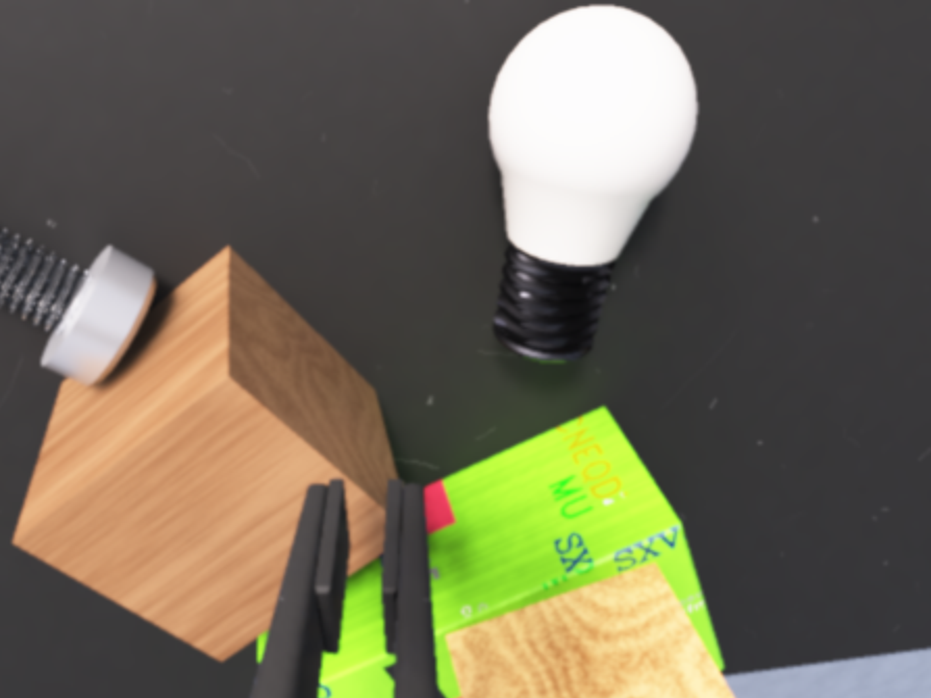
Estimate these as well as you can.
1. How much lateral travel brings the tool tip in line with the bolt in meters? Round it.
0.07 metres left.
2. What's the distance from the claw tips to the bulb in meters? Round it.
0.08 metres.
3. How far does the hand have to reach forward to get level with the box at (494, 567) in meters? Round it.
0.05 metres.
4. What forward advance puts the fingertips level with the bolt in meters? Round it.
0.06 metres.
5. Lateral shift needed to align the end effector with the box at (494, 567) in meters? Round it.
0.03 metres right.
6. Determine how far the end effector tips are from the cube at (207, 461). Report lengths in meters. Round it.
0.05 metres.
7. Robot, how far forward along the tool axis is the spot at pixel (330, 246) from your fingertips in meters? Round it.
0.09 metres.
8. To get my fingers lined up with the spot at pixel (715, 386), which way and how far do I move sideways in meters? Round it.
0.10 metres right.
